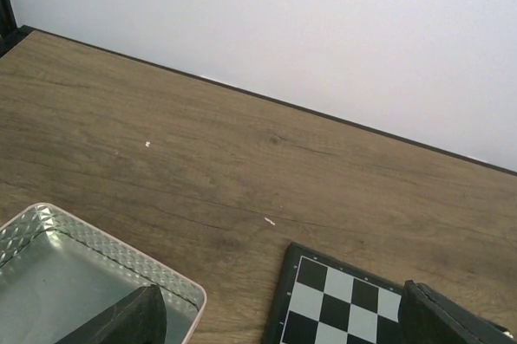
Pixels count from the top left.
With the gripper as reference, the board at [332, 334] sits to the right.
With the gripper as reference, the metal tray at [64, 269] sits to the left.
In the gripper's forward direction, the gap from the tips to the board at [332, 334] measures 16 centimeters.
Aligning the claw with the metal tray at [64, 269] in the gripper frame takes 20 centimeters left and 13 centimeters down.
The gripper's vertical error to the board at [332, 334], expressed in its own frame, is 20 centimeters down.
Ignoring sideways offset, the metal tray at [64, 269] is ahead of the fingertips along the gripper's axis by 17 centimeters.
